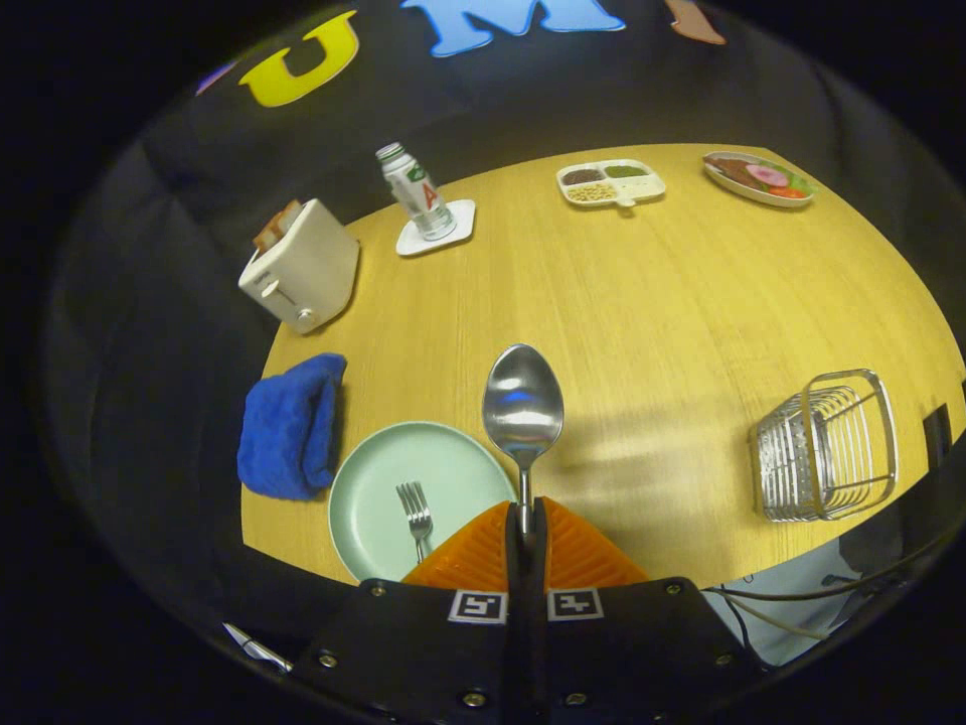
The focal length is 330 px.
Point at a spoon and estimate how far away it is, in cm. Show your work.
Position in the image: (524, 408)
Endpoints: (496, 447), (562, 425)
Size in the image = √((562 − 496)² + (447 − 425)²) = 70 px
Actual size ≈ 3.3 cm
Distance = focal length × actual size ÷ size in the image = 330 × 3.3 ÷ 70 = 15.6 cm
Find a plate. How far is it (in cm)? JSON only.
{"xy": [379, 503], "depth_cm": 26.9}
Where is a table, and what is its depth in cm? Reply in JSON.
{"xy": [681, 302], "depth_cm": 30.9}
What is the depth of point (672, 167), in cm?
44.6
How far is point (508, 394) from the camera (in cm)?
15.3
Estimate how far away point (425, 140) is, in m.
0.441
